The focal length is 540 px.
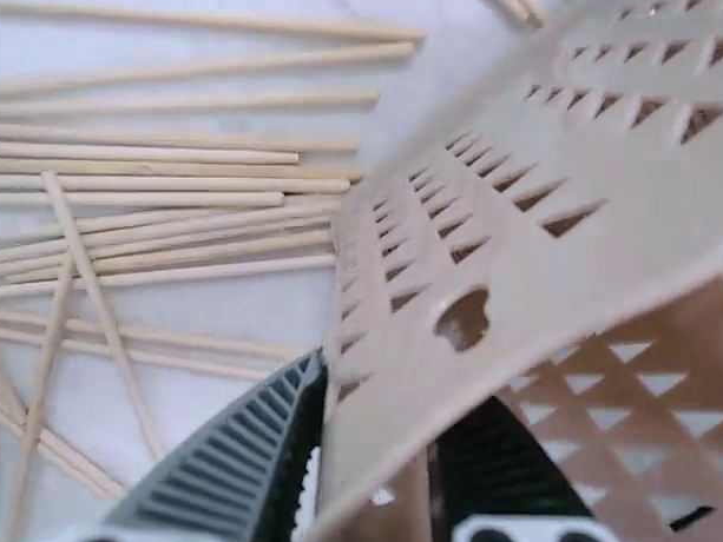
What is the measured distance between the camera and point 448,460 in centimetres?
9.5

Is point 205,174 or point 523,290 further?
point 205,174

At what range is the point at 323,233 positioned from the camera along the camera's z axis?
8.18 inches

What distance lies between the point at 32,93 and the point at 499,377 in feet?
0.660

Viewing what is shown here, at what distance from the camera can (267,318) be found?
0.224 m

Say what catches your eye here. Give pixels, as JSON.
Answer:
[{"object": "basket wall", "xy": [537, 226]}]

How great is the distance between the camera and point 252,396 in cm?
11.3

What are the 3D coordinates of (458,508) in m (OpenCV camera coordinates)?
(0.015, 0.036, 0.083)

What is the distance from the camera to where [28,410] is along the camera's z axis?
8.99 inches

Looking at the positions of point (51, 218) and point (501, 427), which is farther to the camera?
point (51, 218)

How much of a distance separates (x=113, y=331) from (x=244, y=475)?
15.1 cm

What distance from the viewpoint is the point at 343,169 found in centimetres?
20.1

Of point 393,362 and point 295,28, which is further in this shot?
point 295,28

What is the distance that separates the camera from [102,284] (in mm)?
213

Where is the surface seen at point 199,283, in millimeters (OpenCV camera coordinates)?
(-66, 5, 218)

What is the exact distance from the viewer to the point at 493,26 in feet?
0.606

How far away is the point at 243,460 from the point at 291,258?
12.4cm
